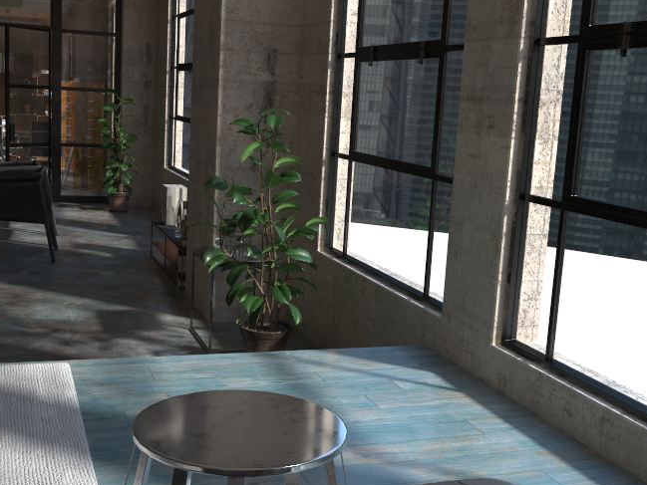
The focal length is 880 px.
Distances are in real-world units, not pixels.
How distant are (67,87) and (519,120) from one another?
9.45m

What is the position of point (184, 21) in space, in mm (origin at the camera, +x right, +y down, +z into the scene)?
(-1633, -2607, 10422)

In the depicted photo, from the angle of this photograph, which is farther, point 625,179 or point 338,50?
point 338,50

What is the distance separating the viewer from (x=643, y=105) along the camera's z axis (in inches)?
118

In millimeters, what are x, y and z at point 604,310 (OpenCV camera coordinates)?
(1005, 243, 3174)

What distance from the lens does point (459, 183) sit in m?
4.03

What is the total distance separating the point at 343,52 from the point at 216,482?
353 cm

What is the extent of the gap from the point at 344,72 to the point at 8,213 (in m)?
3.81

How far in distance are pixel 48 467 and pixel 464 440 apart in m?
1.41

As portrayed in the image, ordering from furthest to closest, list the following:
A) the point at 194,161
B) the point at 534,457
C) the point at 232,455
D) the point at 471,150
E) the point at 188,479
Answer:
the point at 194,161, the point at 471,150, the point at 534,457, the point at 188,479, the point at 232,455

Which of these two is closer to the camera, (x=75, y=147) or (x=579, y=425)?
(x=579, y=425)

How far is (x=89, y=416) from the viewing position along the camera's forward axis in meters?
3.13

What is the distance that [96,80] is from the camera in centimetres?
1203

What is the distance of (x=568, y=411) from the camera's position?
325 centimetres

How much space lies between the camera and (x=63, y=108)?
11.9m

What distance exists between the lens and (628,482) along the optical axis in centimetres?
285

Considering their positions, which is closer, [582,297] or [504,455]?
[504,455]

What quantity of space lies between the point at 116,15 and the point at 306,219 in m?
7.12

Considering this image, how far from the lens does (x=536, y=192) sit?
11.7ft

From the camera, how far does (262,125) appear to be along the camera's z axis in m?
6.17

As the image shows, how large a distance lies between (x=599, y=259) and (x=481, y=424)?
0.75 metres

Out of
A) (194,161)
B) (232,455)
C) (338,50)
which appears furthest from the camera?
(194,161)

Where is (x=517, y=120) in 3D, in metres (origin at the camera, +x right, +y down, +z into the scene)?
(0.79, -0.50, 3.62)
